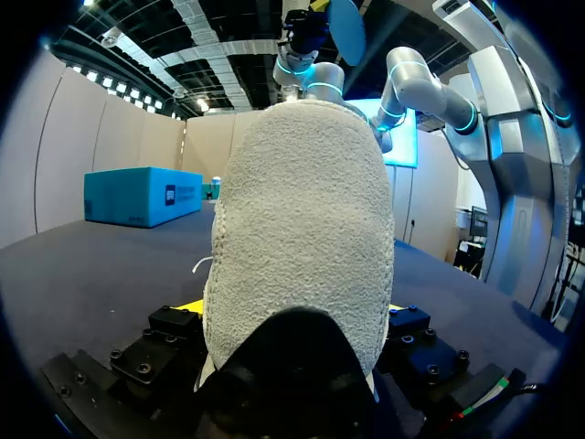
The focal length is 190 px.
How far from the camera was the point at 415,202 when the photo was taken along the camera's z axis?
2108 mm

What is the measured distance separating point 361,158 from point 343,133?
11mm

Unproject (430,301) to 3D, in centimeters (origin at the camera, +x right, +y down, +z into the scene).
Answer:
(16.3, 9.0, 16.9)

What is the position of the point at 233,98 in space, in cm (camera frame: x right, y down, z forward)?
(-178.6, -391.3, 491.0)

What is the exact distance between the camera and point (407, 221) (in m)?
2.16

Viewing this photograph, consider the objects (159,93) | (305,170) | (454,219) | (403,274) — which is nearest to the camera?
(305,170)

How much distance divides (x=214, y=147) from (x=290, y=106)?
107.54 inches

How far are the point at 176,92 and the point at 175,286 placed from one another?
6762 mm

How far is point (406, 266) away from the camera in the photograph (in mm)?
282

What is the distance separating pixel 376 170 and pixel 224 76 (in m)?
5.62

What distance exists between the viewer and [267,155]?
0.06 meters

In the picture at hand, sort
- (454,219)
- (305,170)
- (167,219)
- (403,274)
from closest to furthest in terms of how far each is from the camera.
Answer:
(305,170) → (403,274) → (167,219) → (454,219)

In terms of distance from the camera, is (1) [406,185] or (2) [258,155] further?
(1) [406,185]

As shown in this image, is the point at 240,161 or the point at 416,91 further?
the point at 416,91

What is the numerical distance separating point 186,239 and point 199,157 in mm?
2562

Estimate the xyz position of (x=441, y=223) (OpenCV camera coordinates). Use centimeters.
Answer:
(207.0, -0.6, 208.1)

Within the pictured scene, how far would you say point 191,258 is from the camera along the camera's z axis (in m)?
0.24

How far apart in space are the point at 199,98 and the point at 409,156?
20.600 ft

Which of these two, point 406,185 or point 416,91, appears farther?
point 406,185

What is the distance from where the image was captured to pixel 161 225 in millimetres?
403

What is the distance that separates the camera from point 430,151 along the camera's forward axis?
1.96 metres

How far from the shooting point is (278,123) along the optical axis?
0.06 m

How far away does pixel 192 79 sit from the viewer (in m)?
3.90
